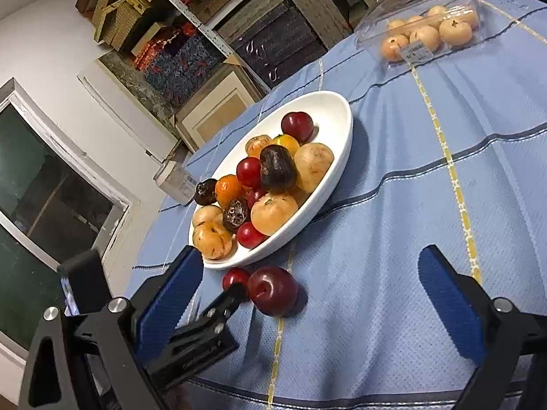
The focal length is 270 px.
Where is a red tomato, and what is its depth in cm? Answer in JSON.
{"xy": [249, 167], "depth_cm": 26.7}
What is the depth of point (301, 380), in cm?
14.9
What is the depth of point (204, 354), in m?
0.14
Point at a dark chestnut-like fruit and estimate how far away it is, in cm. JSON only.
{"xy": [237, 213], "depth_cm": 28.6}
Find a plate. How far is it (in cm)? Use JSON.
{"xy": [330, 111], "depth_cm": 32.3}
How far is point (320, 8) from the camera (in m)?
1.12
